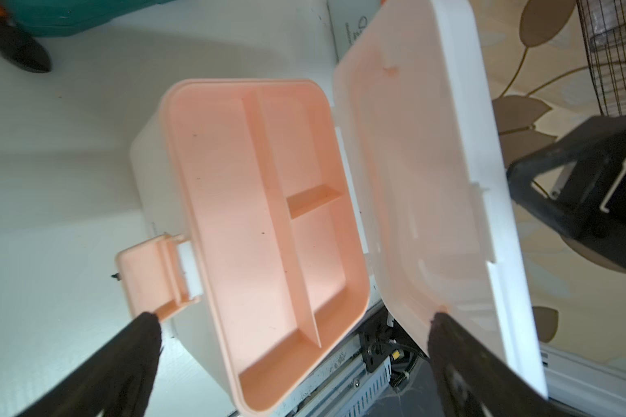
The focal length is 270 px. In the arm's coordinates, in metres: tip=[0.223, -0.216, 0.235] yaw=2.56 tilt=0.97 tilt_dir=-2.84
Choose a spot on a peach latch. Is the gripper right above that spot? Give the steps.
Peach latch: at (155, 271)
Going straight down, the gripper lands at: (183, 288)
Gap right in the image ≈ -0.015 m
Gap up in the image ≈ 0.010 m
Image right, in the arm's axes = (cos(yaw), sin(yaw)) = (cos(2.56), sin(2.56)) = (-0.836, 0.549)
Image up, in the arm's axes = (-sin(yaw), cos(yaw)) = (-0.549, -0.836)
Move = gap right × image right + gap up × image up = -0.015 × (-0.836, 0.549) + 0.010 × (-0.549, -0.836) = (0.007, -0.017) m
Goal = tip + move = (0.223, -0.216) + (0.007, -0.017) = (0.230, -0.233) m
Length of the move = √(0.007² + (-0.017)²) = 0.018 m
Lined up (within 0.02 m)? 0.018 < 0.02, so yes
